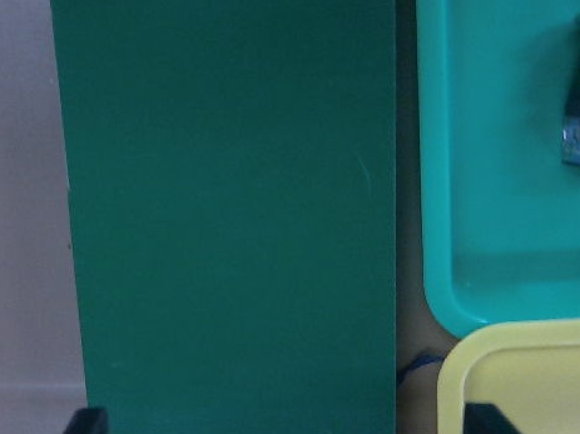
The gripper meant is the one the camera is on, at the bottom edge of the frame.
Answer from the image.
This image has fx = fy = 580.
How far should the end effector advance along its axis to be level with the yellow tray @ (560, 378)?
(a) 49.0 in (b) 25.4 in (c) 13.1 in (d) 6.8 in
(d)
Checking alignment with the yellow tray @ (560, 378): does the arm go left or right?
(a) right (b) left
(a)
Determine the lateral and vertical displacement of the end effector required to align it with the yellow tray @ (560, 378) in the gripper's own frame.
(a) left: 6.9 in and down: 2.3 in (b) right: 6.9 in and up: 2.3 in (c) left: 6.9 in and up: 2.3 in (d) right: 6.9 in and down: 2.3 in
(d)
